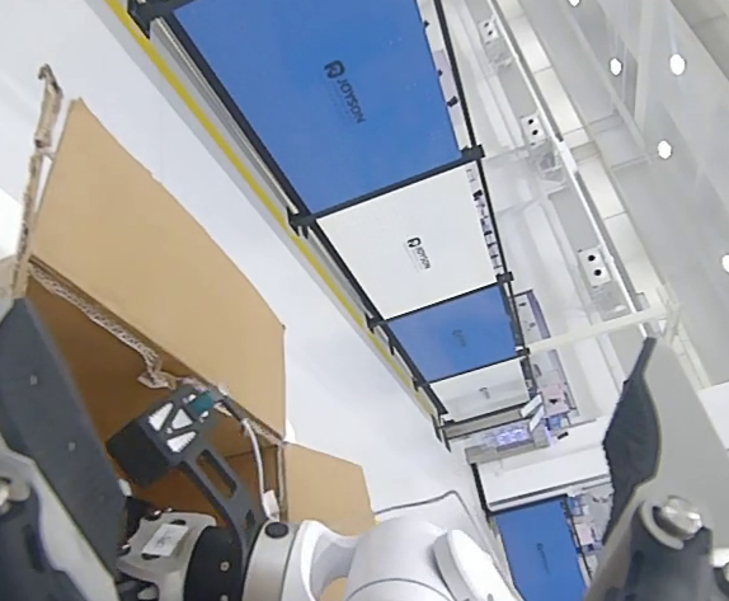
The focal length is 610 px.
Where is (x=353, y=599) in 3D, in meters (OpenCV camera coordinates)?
(-0.006, 0.168, 0.333)

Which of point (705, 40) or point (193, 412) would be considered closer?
point (193, 412)

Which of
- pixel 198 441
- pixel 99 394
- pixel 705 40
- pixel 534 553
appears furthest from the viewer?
pixel 705 40

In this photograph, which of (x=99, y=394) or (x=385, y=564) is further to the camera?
(x=99, y=394)

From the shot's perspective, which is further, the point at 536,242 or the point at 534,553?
the point at 536,242

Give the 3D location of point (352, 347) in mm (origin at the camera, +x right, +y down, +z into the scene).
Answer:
(-73, 311, 4006)

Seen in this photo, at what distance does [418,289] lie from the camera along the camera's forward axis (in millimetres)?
4319

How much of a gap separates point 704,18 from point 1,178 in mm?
9266

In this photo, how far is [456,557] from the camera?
1.169 feet

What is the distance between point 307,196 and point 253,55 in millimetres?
928

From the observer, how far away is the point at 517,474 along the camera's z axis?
7.191m

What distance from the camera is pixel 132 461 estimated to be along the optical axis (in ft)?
1.049

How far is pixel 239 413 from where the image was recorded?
483mm

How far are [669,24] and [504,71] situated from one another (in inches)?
90.91

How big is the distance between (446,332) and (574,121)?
18.750 feet

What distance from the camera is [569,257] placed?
8.101 m

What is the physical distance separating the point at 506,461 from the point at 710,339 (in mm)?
3149

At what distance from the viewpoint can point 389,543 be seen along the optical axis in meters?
0.361

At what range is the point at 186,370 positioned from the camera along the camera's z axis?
0.422 meters

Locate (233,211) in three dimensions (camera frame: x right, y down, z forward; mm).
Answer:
(-590, -402, 2736)

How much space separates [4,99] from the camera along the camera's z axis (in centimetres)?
147.0

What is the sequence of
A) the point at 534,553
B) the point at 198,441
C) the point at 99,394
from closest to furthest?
the point at 198,441 → the point at 99,394 → the point at 534,553

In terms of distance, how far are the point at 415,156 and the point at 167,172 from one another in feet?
4.852
